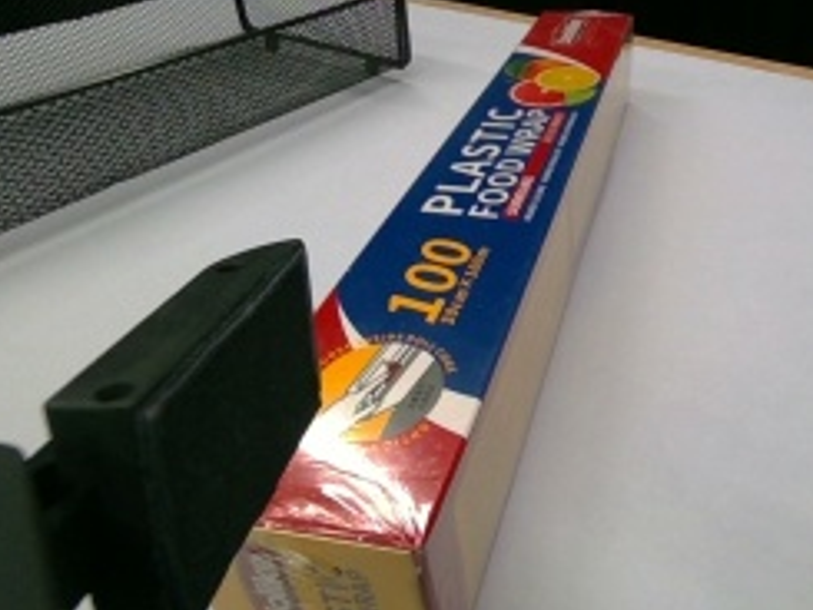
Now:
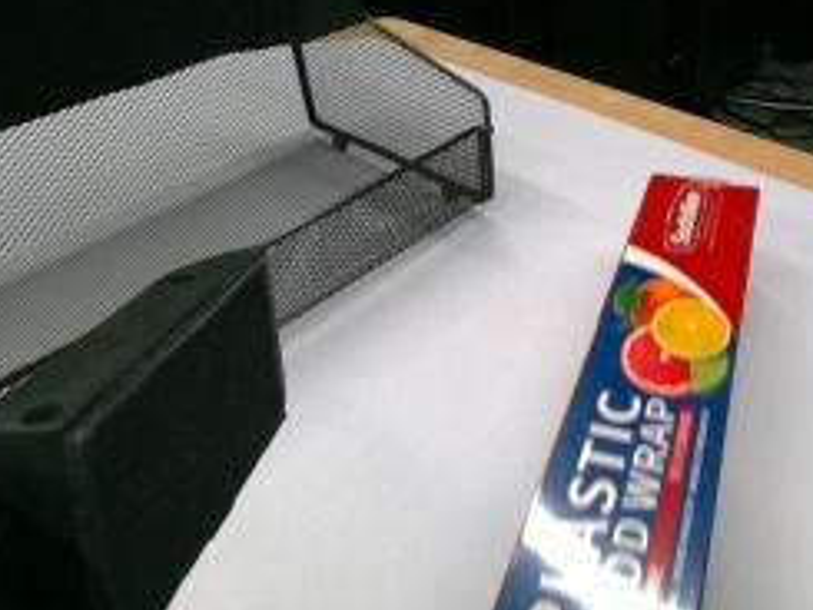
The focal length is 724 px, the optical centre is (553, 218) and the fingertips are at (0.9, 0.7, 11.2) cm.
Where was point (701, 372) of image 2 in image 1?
[572, 96]
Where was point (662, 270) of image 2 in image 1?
[546, 55]
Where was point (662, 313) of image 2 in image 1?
[544, 73]
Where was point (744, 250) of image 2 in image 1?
[616, 46]
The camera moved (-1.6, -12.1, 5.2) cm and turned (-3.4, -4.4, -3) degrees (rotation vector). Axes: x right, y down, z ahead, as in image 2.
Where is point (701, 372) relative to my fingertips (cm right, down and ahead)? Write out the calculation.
In image 1: (572, 96)
Lens distortion: small
With the camera's turn undone = (572, 96) rotated by (3.4, 4.4, 3) degrees = (636, 53)
Parallax in y = 53 - 372 = -319 px
Pixels from centre = 53 - 218 = -165 px
Depth = (focal length * move down - pixels from centre * move ahead) / parallax = (724 * (-12.1) - (-165) * 5.2) / (-319) = (-8760.4 - (-858)) / (-319) = -7902.4 / (-319) = 24.8 cm
Right of the camera = (x - centre x) * depth / focal length = (701 - 553) * 24.8 / 724 = 5.1 cm
Down from the camera = (y - centre y) * depth / focal length = (372 - 218) * 24.8 / 724 = 5.3 cm
From the fingertips = (right, down, depth) - fingertips = (5.1, 5.3, 24.8) - (0.9, 0.7, 11.2) = (4.2, 4.6, 13.6) cm
Between the fingers? no
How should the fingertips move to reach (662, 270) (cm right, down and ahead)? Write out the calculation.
In image 1: (546, 55)
Lens distortion: small
With the camera's turn undone = (546, 55) rotated by (3.4, 4.4, 3) degrees = (612, 10)
Parallax in y = 10 - 270 = -260 px
Pixels from centre = 10 - 218 = -208 px
Depth = (focal length * move down - pixels from centre * move ahead) / parallax = (724 * (-12.1) - (-208) * 5.2) / (-260) = (-8760.4 - (-1081.6)) / (-260) = -7678.8 / (-260) = 29.5 cm
Right of the camera = (x - centre x) * depth / focal length = (662 - 553) * 29.5 / 724 = 4.4 cm
Down from the camera = (y - centre y) * depth / focal length = (270 - 218) * 29.5 / 724 = 2.1 cm
From the fingertips = (right, down, depth) - fingertips = (4.4, 2.1, 29.5) - (0.9, 0.7, 11.2) = (3.5, 1.4, 18.3) cm
Between the fingers? no
